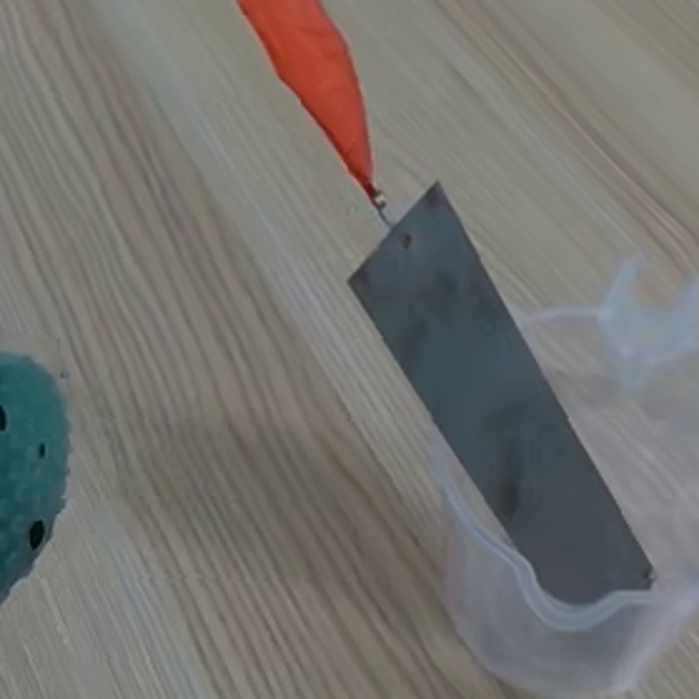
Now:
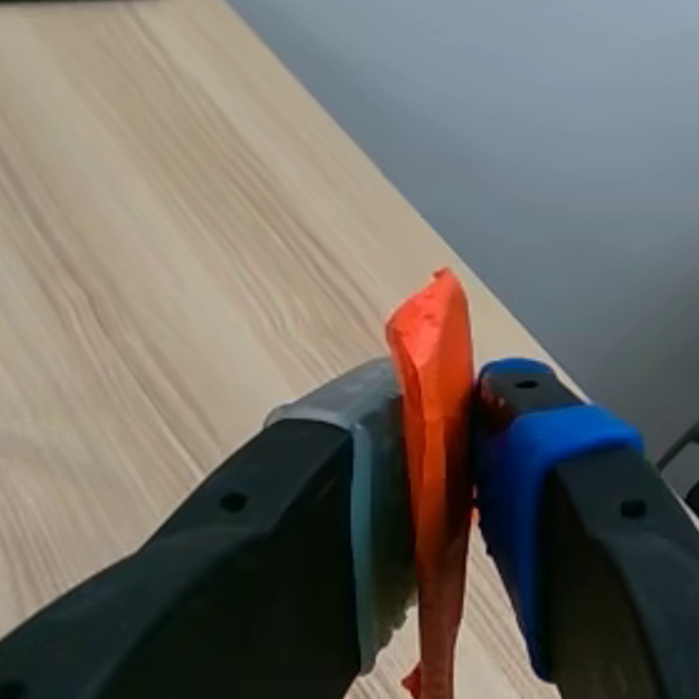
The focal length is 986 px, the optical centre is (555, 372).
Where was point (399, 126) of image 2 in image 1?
out of view
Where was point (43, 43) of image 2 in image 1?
out of view
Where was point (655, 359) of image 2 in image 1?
out of view
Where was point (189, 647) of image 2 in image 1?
on the gripper
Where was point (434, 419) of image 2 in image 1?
moved
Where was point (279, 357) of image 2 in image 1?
out of view
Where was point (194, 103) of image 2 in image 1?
out of view
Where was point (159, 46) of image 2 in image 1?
out of view
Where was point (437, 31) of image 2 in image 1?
out of view
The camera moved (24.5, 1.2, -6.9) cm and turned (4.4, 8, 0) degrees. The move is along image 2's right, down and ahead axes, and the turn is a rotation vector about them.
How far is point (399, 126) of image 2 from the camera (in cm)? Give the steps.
Match in image 1: out of view, so can't triangulate
Depth ≈ 94.1 cm
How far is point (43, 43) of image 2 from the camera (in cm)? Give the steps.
Match in image 1: out of view, so can't triangulate
Depth ≈ 65.0 cm
